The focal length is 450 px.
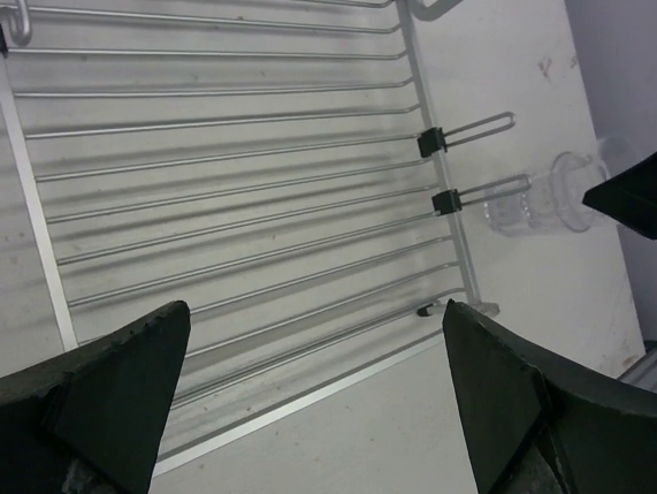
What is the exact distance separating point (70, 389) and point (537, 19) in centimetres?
70.8

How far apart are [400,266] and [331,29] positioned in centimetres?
22.9

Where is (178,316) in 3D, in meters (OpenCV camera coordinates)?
(-0.047, 0.022, 0.141)

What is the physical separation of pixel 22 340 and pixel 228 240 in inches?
5.72

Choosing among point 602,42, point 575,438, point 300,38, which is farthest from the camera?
point 602,42

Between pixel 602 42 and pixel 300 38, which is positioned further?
pixel 602 42

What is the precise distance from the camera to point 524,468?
84 millimetres

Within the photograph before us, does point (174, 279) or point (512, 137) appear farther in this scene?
point (512, 137)

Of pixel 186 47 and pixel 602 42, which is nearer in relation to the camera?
pixel 186 47

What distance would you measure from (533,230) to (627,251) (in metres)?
0.351

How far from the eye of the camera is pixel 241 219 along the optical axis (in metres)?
0.352

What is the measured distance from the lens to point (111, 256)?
0.301m

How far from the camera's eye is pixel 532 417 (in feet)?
0.258

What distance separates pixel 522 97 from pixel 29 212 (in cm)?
55.3

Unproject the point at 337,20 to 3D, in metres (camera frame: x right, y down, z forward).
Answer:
(0.009, -0.213, 0.426)

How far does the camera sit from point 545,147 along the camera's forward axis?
22.94 inches

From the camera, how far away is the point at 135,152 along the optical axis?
1.040 feet

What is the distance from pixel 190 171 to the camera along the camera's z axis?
33.6 centimetres

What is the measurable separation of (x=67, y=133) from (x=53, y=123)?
11 mm

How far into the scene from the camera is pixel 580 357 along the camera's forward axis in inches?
22.70

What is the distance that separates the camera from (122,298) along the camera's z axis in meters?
0.301

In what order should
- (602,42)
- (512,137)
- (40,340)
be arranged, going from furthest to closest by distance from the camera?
(602,42)
(512,137)
(40,340)

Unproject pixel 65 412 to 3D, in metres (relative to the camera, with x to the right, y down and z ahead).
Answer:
(-0.048, 0.030, 0.080)
